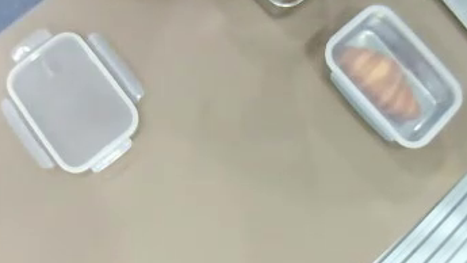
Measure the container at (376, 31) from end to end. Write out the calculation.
True size: about 19.5 cm
Edges: (344, 27), (439, 131)
Apparent size = sqrt((439 - 344)^2 + (131 - 27)^2) = 141 px
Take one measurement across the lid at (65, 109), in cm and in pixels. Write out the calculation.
True size: about 13.3 cm
Edges: (34, 132), (112, 75)
Apparent size = sqrt((112 - 34)^2 + (132 - 75)^2) = 97 px
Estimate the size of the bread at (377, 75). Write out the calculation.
True size: about 13.5 cm
Edges: (352, 47), (415, 117)
Apparent size = sqrt((415 - 352)^2 + (117 - 47)^2) = 94 px
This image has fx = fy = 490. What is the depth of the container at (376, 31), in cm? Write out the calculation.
Distance = focal length * true size / apparent size = 490 * 19.5 / 141 = 67.8 cm
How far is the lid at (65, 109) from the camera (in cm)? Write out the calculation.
Distance = focal length * true size / apparent size = 490 * 13.3 / 97 = 67.2 cm
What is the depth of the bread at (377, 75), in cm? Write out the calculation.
Distance = focal length * true size / apparent size = 490 * 13.5 / 94 = 70.4 cm
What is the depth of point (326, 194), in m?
0.661
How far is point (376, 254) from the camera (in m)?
0.652
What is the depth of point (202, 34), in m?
0.686
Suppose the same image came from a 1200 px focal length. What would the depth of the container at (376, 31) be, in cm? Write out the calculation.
Distance = focal length * true size / apparent size = 1200 * 19.5 / 141 = 166.0 cm
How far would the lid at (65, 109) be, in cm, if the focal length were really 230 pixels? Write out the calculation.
Distance = focal length * true size / apparent size = 230 * 13.3 / 97 = 31.5 cm
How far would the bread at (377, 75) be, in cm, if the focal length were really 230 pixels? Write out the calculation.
Distance = focal length * true size / apparent size = 230 * 13.5 / 94 = 33.0 cm
